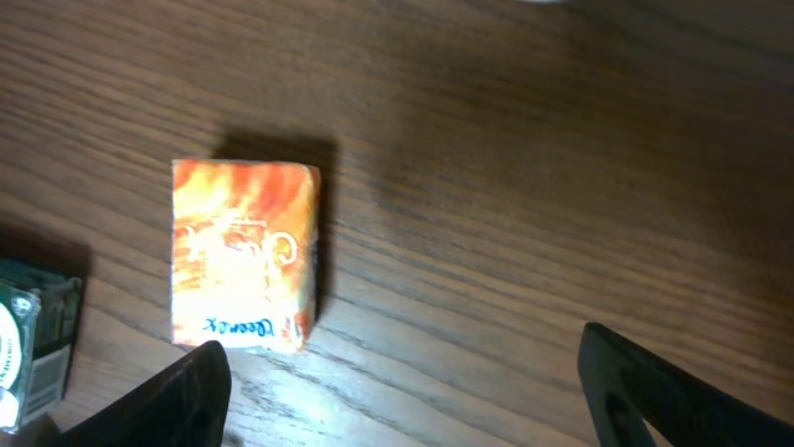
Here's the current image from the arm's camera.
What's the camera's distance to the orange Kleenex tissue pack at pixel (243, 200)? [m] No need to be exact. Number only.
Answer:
0.15
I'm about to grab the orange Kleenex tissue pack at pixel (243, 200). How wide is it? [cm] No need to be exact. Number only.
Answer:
5
